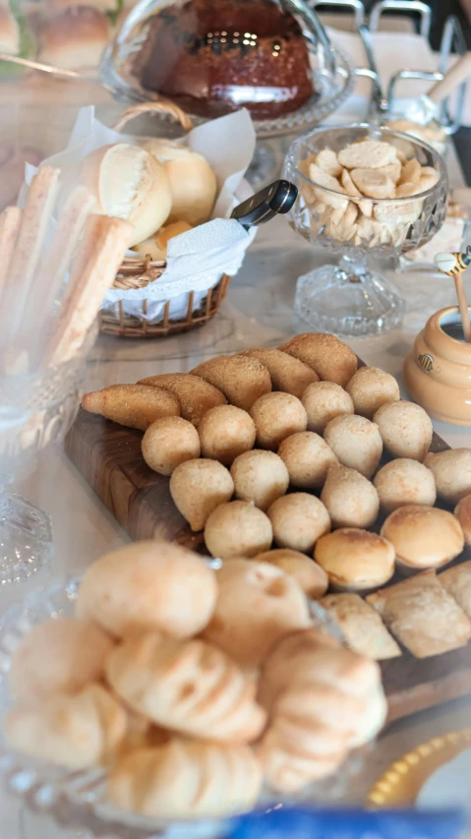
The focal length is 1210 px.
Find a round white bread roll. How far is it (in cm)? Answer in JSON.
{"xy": [148, 590], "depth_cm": 60.1}
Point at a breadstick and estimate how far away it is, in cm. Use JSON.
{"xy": [89, 282], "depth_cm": 73.3}
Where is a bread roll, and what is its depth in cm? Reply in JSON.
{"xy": [187, 688], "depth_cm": 55.8}
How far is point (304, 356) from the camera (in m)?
0.974
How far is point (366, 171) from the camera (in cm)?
109.6
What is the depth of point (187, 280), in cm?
103.3
